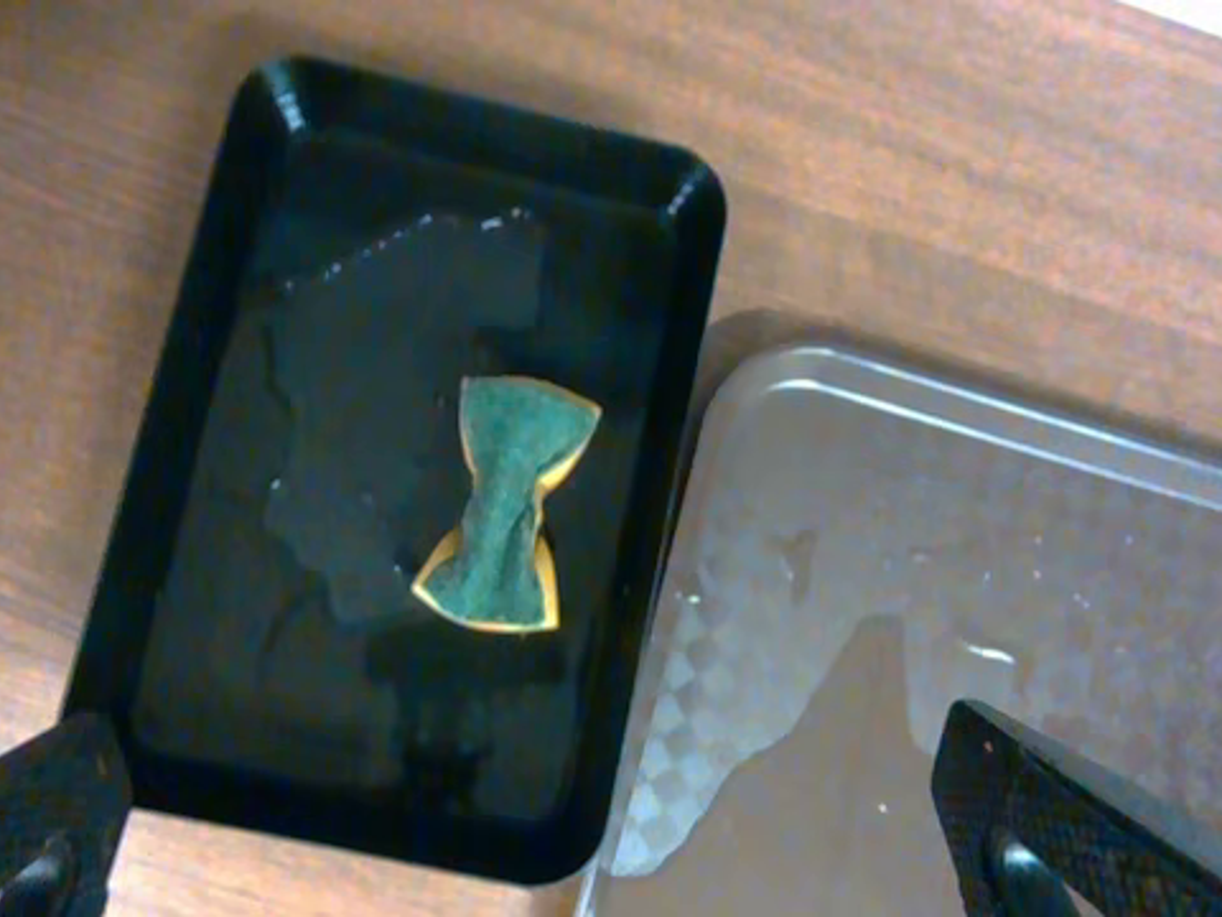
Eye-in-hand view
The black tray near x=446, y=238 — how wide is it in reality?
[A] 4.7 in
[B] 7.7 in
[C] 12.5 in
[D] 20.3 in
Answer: B
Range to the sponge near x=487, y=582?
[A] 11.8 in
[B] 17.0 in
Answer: A
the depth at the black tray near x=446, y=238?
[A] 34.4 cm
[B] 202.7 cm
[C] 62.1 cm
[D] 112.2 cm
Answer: A
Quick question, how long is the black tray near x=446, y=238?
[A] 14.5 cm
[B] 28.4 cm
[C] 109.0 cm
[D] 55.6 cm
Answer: B
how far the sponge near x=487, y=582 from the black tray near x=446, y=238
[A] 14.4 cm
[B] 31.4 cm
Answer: A
